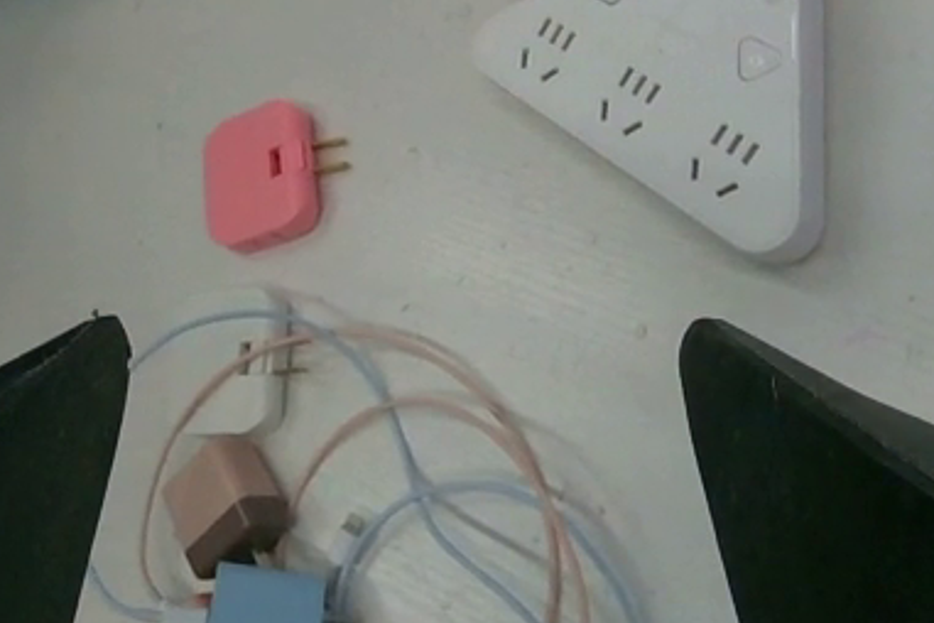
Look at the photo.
<question>How distant is the white power strip at x=672, y=52 from the gripper fingertips (inches)? No need to be exact. Reply in plain English.</question>
<answer>9 inches.</answer>
